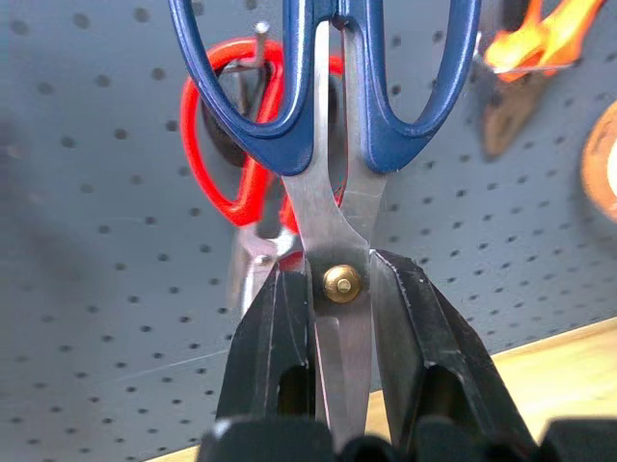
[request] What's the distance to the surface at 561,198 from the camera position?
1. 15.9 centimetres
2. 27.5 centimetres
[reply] 2
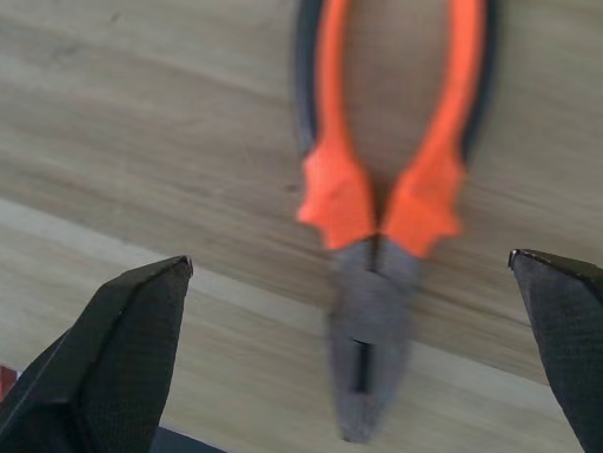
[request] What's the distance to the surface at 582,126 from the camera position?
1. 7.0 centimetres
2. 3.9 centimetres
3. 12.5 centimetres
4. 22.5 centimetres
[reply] 3
